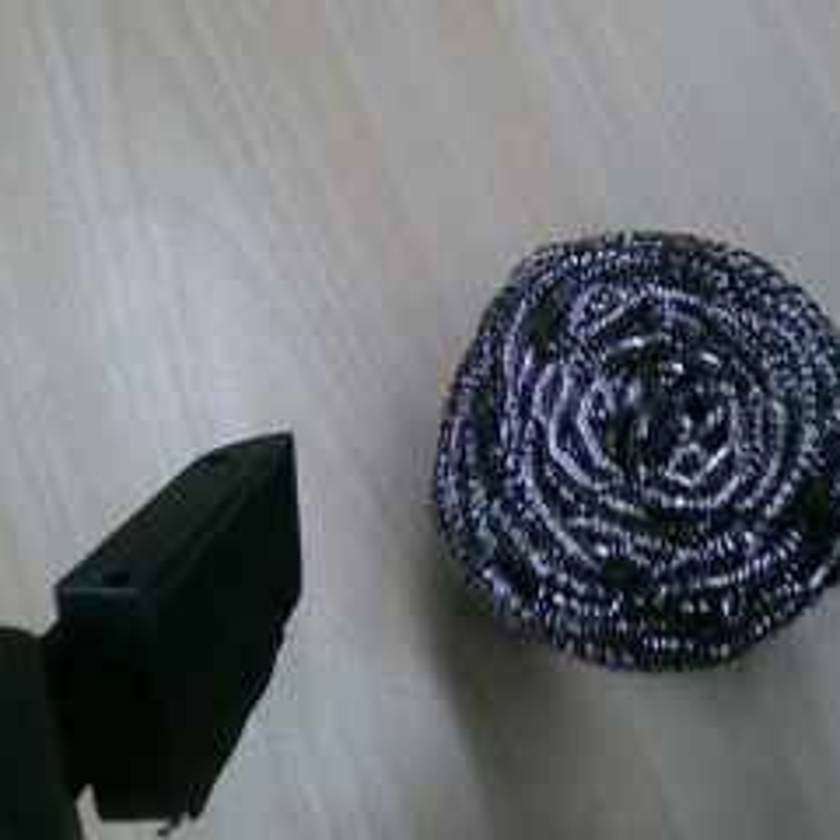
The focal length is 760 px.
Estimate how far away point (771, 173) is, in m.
0.14
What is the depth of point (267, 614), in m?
0.09
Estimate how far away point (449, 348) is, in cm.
13.5
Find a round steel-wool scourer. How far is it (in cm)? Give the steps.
Location: (649, 498)
Edges: (587, 660), (726, 245)
Size in the image = sqrt((726 - 587)^2 + (660 - 245)^2) = 438 px
True size ≈ 5.6 cm
Distance from the camera = focal length * true size / size in the image = 760 * 5.6 / 438 = 9.7 cm
